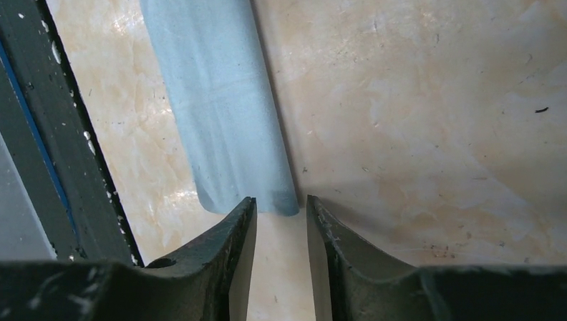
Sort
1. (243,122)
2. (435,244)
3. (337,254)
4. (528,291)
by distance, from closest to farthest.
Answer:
1. (528,291)
2. (337,254)
3. (435,244)
4. (243,122)

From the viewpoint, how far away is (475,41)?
10.3cm

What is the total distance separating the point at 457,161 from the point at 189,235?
0.16 m

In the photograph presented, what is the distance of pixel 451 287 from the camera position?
0.104 ft

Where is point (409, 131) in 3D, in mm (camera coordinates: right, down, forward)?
(50, -11, 121)

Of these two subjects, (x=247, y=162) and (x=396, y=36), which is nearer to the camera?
(x=396, y=36)

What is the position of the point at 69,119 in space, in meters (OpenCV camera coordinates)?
(-0.157, -0.030, 0.229)

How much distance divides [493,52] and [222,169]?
0.13m

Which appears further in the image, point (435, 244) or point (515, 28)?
point (435, 244)

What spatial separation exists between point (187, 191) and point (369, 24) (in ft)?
0.45

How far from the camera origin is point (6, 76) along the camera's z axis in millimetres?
242

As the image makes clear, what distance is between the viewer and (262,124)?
15.1cm

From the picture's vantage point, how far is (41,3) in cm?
20.9

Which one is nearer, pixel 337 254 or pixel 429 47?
pixel 337 254

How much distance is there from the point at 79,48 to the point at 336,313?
227 mm

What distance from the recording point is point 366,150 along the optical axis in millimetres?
131

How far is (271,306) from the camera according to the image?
0.608 ft

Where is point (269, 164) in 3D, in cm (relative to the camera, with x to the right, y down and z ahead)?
(-0.7, 0.2, 15.6)

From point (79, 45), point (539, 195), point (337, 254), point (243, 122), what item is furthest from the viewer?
point (79, 45)

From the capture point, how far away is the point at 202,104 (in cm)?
16.6

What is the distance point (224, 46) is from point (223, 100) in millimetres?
26

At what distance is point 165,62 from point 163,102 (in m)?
0.02

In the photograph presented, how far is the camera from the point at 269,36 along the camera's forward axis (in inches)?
5.46
